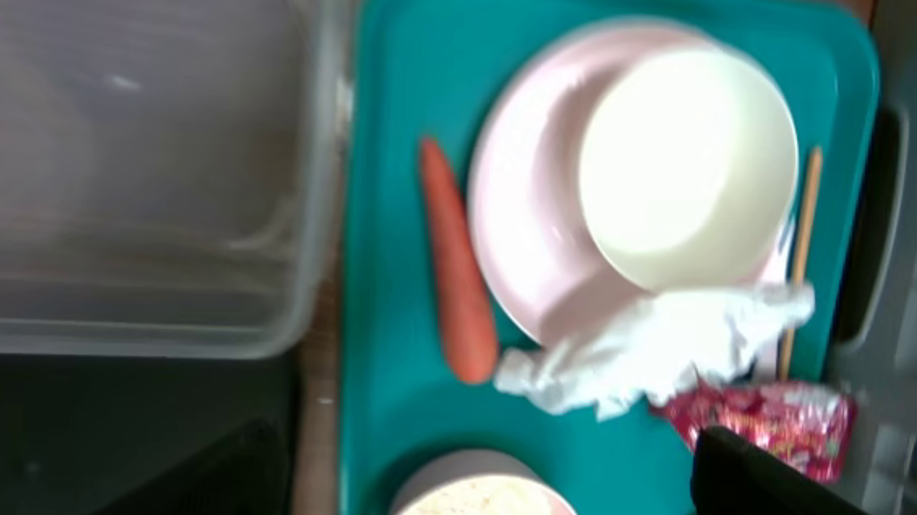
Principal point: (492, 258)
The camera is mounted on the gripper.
**Compute the offset of the red shiny snack wrapper from the fingertips (where they meet when closed) in the camera frame, x right, y down, z forward, in cm.**
18.9, 6.5, 23.0

